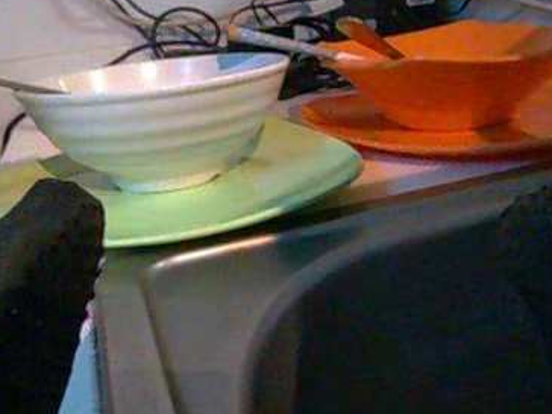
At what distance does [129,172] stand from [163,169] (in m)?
0.02

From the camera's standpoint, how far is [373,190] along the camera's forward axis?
32.8 cm

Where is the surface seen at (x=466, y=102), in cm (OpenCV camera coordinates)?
(12.0, -6.6, 38.1)

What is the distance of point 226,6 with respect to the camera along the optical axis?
853 millimetres

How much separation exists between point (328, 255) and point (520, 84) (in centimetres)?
19.0

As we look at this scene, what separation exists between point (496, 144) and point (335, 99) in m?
0.17

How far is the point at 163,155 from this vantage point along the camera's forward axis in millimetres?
310

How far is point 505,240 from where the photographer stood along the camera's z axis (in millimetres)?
101

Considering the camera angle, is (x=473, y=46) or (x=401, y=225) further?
(x=473, y=46)

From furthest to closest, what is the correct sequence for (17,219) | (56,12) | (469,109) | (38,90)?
(56,12)
(469,109)
(38,90)
(17,219)

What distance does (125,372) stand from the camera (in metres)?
0.20

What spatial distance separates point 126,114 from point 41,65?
0.58 metres

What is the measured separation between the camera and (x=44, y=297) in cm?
7.5

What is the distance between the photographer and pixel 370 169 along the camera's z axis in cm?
35.9

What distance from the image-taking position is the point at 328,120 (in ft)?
1.47

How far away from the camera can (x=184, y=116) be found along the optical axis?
0.964 feet

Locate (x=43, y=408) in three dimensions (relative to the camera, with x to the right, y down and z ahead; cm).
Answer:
(-2.9, 2.5, 7.8)

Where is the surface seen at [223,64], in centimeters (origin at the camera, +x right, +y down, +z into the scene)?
(-3.6, -9.7, 41.1)

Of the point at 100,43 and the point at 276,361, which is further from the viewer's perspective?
the point at 100,43

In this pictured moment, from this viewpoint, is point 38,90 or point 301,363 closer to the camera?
point 301,363

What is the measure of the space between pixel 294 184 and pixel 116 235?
9.5 centimetres

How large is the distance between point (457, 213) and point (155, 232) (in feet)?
0.48

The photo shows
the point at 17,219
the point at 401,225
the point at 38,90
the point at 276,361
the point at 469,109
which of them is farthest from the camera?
the point at 469,109
